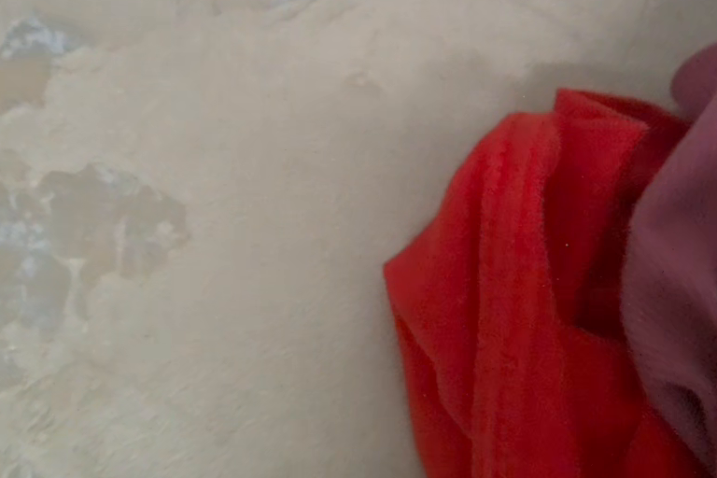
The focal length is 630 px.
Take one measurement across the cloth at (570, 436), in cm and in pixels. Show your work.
Real size ≈ 5.2 cm
Edge pixels: (419, 449), (670, 429)
Apparent size = √((670 − 419)² + (449 − 429)²) = 252 px
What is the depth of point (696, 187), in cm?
12.8
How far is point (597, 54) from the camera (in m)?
0.176
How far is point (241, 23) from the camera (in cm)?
17.2
